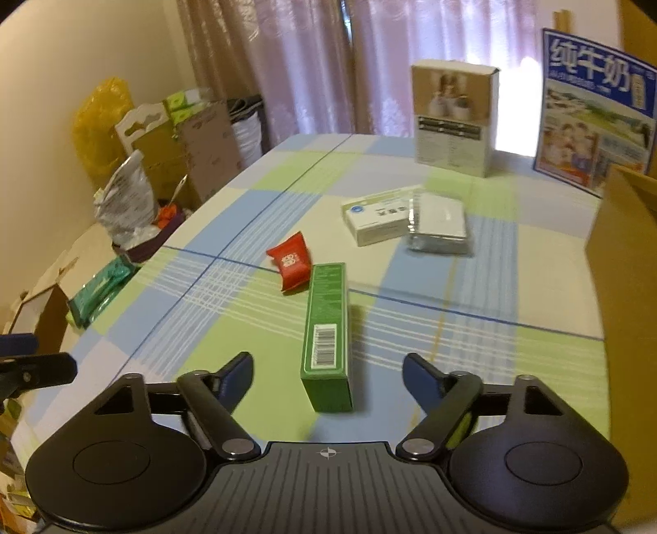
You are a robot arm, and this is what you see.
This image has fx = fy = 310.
In this shot, the vertical image direction of the green spray box at <325, 364> with respect to the cardboard box at <455, 95> is down.
Measured against the green spray box at <325, 364>, the cardboard box at <455, 95> falls to the right in the image.
the depth move for the green spray box at <325, 364> to reach the cardboard box at <455, 95>, relative to the camera, is farther
